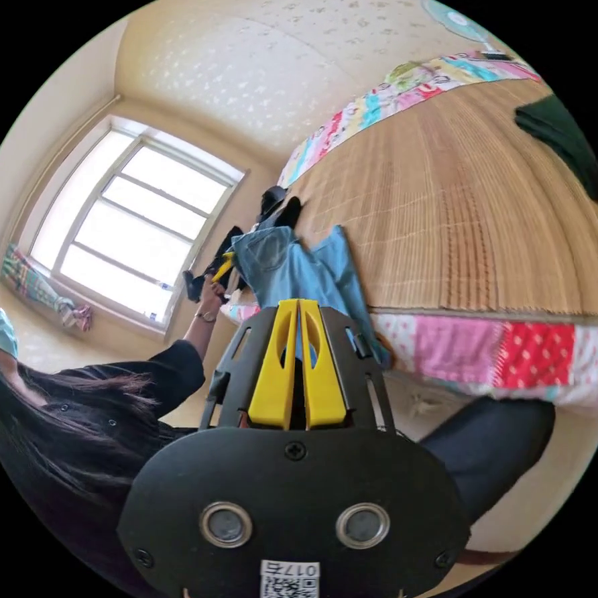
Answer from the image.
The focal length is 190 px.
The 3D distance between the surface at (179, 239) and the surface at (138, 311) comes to 0.79 metres.
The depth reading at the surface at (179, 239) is 1.59 metres.
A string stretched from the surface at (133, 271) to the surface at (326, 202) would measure 1.82 metres.
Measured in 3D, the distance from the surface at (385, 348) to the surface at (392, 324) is 0.03 metres.
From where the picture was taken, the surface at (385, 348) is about 0.24 metres away.
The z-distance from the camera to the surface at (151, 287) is 1.46 metres.
